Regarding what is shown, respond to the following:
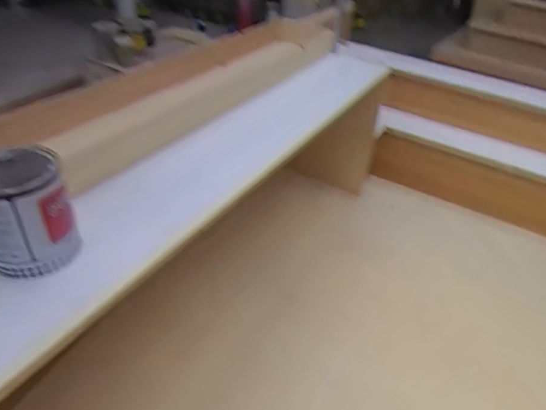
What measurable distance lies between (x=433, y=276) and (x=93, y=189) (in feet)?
5.216

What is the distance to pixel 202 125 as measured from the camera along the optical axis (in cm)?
142.5

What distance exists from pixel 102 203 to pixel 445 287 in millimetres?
1594

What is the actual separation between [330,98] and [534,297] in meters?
1.427

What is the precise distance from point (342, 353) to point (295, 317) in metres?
0.228

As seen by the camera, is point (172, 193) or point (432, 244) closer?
point (172, 193)

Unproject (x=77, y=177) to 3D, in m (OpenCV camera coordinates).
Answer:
(-0.490, -0.069, 1.111)

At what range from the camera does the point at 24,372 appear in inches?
28.55

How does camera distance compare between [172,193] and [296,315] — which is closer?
[172,193]

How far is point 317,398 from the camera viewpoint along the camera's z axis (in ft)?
5.012

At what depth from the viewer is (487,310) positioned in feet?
6.444

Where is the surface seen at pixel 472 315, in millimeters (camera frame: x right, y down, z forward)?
(919, 508, 1918)

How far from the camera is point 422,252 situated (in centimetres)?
211.4

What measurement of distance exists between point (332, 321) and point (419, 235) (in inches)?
29.05

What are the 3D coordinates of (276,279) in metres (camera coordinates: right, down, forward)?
(0.017, 0.308, 1.769)

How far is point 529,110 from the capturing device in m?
1.968

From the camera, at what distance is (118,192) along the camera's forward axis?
1151 millimetres

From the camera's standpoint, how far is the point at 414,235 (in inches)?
84.20

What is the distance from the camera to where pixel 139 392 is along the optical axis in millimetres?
1357

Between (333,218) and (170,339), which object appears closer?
(170,339)

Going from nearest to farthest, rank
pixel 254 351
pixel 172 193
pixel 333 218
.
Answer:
pixel 172 193 < pixel 254 351 < pixel 333 218

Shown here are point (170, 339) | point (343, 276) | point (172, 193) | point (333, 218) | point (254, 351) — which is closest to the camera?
point (172, 193)

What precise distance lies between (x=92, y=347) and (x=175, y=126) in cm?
74.0
